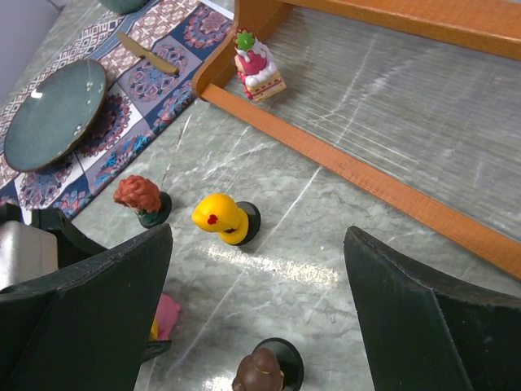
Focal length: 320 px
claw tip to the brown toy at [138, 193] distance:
21.9 cm.
